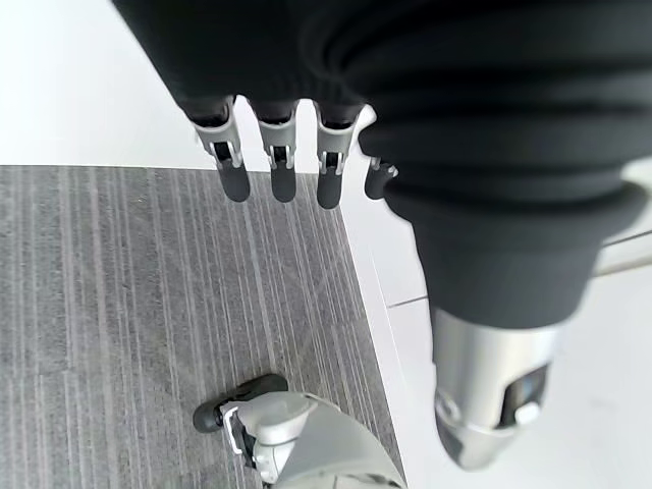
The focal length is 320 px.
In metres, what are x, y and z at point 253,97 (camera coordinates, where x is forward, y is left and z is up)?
(0.084, 0.020, 0.043)

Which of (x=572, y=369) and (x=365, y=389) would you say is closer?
(x=572, y=369)

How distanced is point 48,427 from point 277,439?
1.632 feet

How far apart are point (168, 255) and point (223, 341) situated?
8.53 inches

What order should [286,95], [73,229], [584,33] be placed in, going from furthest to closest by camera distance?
[73,229], [286,95], [584,33]

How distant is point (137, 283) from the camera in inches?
24.97

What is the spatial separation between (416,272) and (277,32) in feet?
2.10

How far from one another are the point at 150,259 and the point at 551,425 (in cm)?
75.4

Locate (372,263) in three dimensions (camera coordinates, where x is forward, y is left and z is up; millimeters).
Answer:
(802, -104, -5)

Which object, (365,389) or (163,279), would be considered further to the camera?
(365,389)

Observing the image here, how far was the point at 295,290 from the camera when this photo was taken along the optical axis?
769 millimetres

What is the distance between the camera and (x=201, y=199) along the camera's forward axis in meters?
0.74

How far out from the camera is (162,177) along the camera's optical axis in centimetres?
71.5

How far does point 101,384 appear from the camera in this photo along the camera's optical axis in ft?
1.86

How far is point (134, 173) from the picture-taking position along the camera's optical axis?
69.1cm

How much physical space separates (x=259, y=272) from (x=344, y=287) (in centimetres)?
22.3

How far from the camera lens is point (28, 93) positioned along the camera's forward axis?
1.602ft

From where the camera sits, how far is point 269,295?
2.422 feet

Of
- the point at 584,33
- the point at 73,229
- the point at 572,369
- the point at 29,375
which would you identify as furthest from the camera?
the point at 73,229

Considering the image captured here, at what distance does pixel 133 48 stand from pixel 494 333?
609mm

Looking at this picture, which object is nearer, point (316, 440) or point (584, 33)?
point (584, 33)

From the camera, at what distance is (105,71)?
48.8cm

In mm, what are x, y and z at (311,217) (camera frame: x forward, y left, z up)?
(847, 54, 117)
